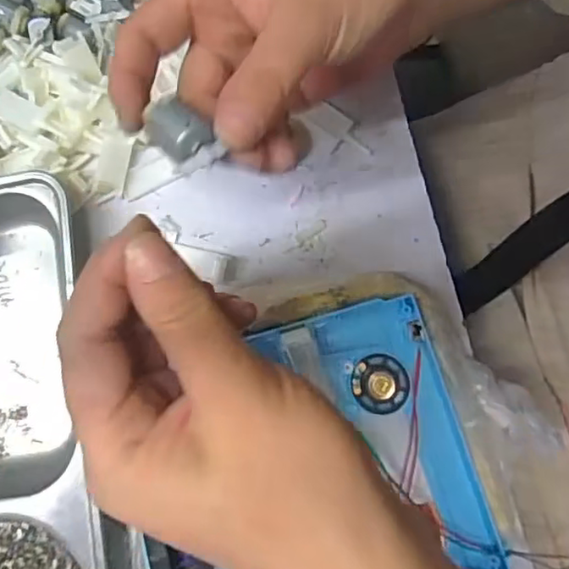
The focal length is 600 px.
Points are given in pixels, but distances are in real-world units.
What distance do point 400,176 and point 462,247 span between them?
0.309ft

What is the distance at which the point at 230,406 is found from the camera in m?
0.176

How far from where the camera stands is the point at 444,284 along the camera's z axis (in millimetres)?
360

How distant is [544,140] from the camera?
0.418 meters

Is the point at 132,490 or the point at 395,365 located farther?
the point at 395,365

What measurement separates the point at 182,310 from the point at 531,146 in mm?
332

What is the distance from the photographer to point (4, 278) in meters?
0.355

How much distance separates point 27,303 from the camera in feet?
1.167

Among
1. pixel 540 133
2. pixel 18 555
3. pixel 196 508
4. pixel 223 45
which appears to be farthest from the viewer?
pixel 540 133

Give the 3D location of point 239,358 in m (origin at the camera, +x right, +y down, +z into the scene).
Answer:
(-0.014, 0.021, 0.181)

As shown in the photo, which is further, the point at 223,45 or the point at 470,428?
the point at 470,428

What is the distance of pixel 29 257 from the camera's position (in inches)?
13.94

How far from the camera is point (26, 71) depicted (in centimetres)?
33.8

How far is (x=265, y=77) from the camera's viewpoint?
0.659 feet

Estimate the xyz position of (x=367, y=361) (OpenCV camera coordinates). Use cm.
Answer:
(4.1, 3.7, 32.2)

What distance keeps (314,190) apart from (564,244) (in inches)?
5.99

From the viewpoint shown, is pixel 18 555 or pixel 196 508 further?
pixel 18 555

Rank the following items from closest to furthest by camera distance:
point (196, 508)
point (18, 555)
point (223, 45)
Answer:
point (196, 508)
point (223, 45)
point (18, 555)

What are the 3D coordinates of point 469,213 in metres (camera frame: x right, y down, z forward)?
(0.129, -0.052, 0.434)

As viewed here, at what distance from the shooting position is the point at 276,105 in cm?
20.5

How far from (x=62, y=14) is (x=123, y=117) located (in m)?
0.193

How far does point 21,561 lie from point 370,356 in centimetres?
20.2

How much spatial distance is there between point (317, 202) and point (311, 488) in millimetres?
210
